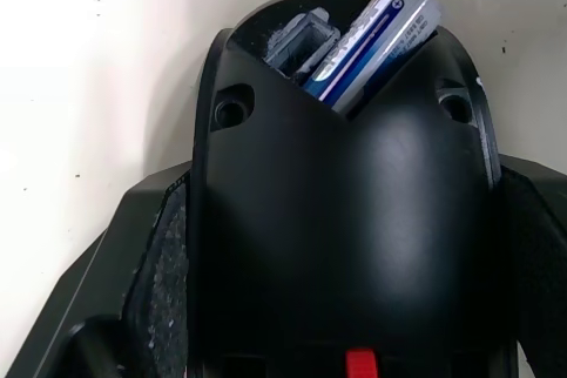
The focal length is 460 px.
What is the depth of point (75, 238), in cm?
10.1
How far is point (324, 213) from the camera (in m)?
0.076
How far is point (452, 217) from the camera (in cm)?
7.6
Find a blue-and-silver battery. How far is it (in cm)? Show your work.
Position in the image: (399, 20)
Edge pixels: (350, 28), (398, 67)
Size in the image = √((398 - 350)² + (67 - 28)²) = 62 px
Real size ≈ 1.2 cm
Distance from the camera = focal length × real size / size in the image = 460 × 1.2 / 62 = 8.9 cm
